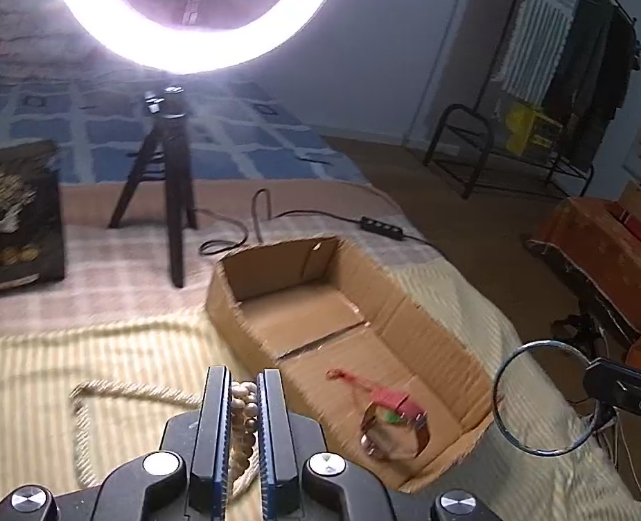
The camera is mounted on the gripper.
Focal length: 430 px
camera range gap the surface at (489, 101) over the surface at (551, 460) (mm) ... 1570
dist the surface at (115, 234) to the surface at (141, 29) (mm) ... 250
which nearer the surface at (414, 90) vs the surface at (89, 198) ... surface at (89, 198)
measured distance the surface at (545, 163) to the surface at (414, 90) (mm) ... 907
camera range to the surface at (115, 234) (mm) ... 458
distance camera to the surface at (545, 163) (mm) ... 2273
distance between the surface at (89, 198) and the surface at (489, 101) (mm) ... 2008
